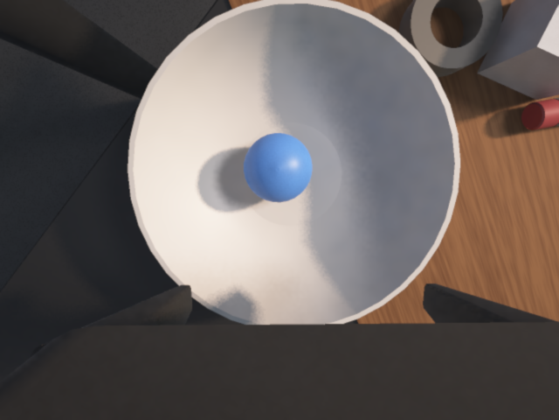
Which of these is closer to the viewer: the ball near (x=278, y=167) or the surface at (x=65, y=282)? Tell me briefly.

The ball near (x=278, y=167) is closer.

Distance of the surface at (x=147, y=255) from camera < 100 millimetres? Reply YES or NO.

NO

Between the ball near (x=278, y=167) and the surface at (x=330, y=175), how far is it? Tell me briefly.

Estimated: 58 millimetres.

